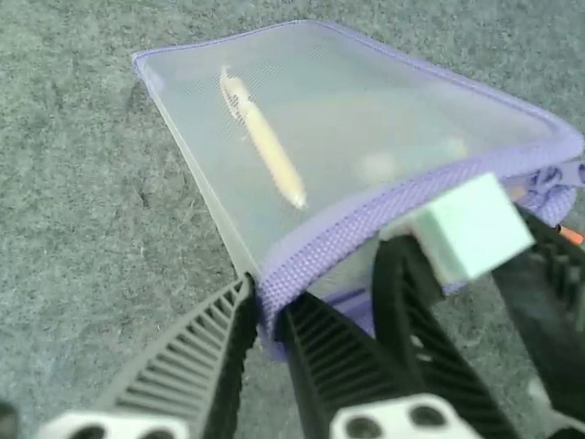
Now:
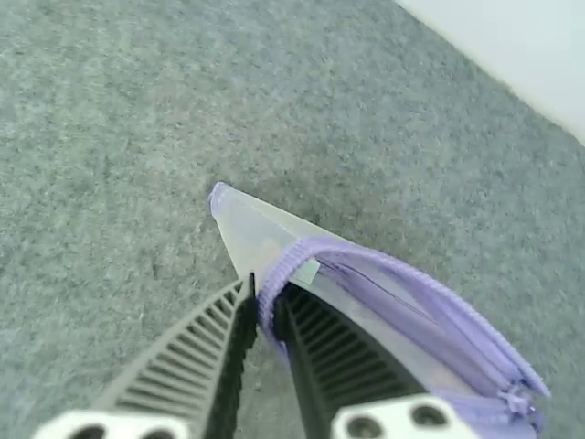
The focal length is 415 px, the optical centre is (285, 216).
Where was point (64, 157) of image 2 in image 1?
[6, 95]
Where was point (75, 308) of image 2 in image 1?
[68, 257]
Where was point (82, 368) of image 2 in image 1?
[94, 316]
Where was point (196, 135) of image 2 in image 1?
[151, 38]
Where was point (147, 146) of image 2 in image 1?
[98, 62]
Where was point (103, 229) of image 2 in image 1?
[74, 165]
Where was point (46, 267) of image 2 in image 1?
[24, 220]
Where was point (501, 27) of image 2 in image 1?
out of view
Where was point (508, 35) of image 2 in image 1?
out of view
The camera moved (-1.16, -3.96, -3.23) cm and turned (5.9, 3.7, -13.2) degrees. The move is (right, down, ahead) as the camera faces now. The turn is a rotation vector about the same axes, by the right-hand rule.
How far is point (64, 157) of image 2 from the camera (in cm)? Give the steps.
In image 1: (6, 95)
Lens distortion: small
Without the rotation = (6, 95) rotated by (-5.9, -3.7, 13.2) degrees = (7, 72)
Parallax in y = 72 - 157 = -85 px
Pixels from centre = 72 - 216 = -144 px
Depth = (focal length * move down - pixels from centre * move ahead) / parallax = (415 * (-3.96) - (-144) * (-3.23)) / (-85) = (-1643.4 - 465.12) / (-85) = -2108.52 / (-85) = 24.8 cm
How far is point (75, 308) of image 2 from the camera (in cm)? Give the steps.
In image 1: (68, 257)
Lens distortion: small
Without the rotation = (68, 257) rotated by (-5.9, -3.7, 13.2) degrees = (22, 246)
Parallax in y = 246 - 308 = -62 px
Pixels from centre = 246 - 216 = 30 px
Depth = (focal length * move down - pixels from centre * move ahead) / parallax = (415 * (-3.96) - 30 * (-3.23)) / (-62) = (-1643.4 - (-96.9)) / (-62) = -1546.5 / (-62) = 24.9 cm
